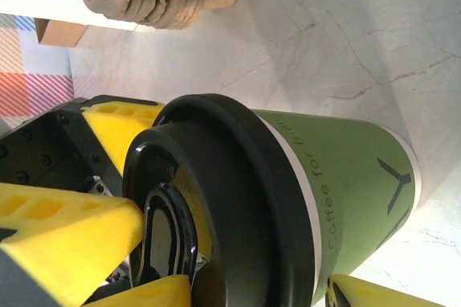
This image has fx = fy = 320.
Robot, how far forward along the approach axis is the cup @ (345, 186) from your fingertips? Reply in plain English.
=> It's 0.020 m.
My fingers vs the cup @ (345, 186): how far apart, left to right? Reply in plain English.
=> It comes to 0.028 m right.
In the robot's wrist image, does the tool tip move up or down to aim at the cup @ (345, 186)? Reply in plain English.
=> Direction: up.
